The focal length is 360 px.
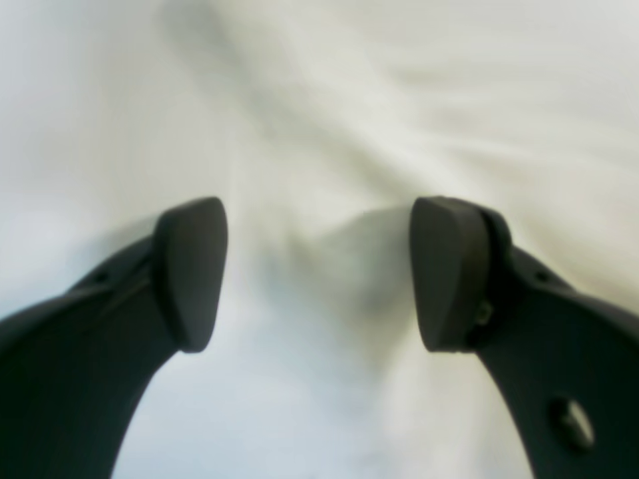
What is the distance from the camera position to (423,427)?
0.116m

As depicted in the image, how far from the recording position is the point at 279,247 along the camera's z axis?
0.406 feet

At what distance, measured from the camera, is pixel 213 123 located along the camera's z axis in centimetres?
12.8

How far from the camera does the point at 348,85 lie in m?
0.128

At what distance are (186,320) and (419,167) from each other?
0.290 feet

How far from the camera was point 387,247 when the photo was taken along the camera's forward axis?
122 mm

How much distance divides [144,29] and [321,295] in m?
0.114

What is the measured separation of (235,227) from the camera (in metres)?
0.125

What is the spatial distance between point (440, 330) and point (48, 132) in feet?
0.471

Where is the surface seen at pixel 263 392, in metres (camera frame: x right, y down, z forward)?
(-0.018, 0.050, 0.119)

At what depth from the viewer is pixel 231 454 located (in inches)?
4.61

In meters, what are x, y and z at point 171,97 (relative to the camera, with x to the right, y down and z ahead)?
(-0.052, -0.050, 0.129)

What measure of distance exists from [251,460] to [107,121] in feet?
0.410

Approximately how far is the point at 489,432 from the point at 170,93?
0.158m

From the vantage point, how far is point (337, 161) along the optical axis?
0.125 metres

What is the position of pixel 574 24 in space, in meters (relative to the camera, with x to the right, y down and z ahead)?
(0.093, -0.079, 0.130)

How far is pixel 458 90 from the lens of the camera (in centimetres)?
12.9

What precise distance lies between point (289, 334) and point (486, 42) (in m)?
0.125
